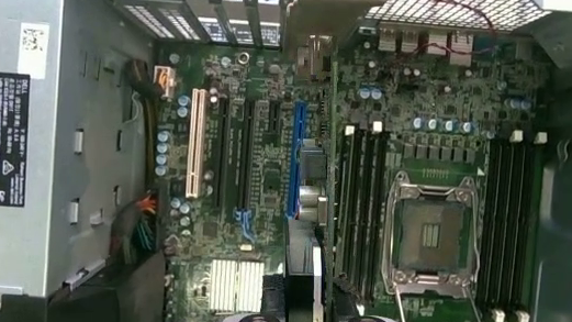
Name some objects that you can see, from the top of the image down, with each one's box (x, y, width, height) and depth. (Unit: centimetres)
- white PCI slot: [186, 89, 23, 110]; 34.1 cm
- black RAM slot: [214, 98, 17, 111]; 35.0 cm
- black RAM slot: [236, 100, 20, 110]; 35.2 cm
- blue PCIe slot: [287, 101, 20, 117]; 34.8 cm
- black RAM slot: [267, 101, 14, 32]; 34.7 cm
- black RAM slot: [344, 130, 18, 150]; 35.3 cm
- black RAM slot: [349, 132, 25, 161]; 35.5 cm
- black RAM slot: [362, 132, 27, 169]; 35.4 cm
- black RAM slot: [335, 133, 16, 113]; 35.4 cm
- black RAM slot: [476, 141, 25, 167]; 35.7 cm
- black RAM slot: [498, 144, 28, 166]; 35.5 cm
- black RAM slot: [491, 144, 22, 163]; 35.6 cm
- black RAM slot: [511, 145, 30, 164]; 35.4 cm
- silver CPU socket: [381, 170, 98, 128]; 35.8 cm

